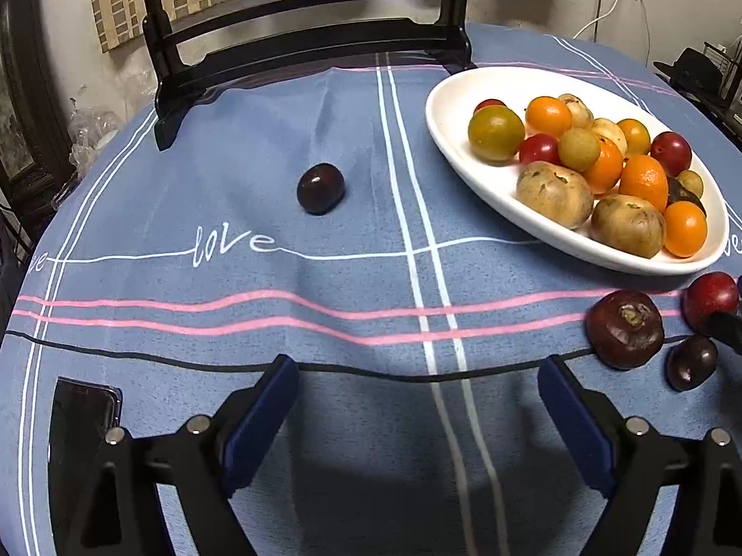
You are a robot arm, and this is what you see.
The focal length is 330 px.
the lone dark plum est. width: 3 cm
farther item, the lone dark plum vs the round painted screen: The round painted screen
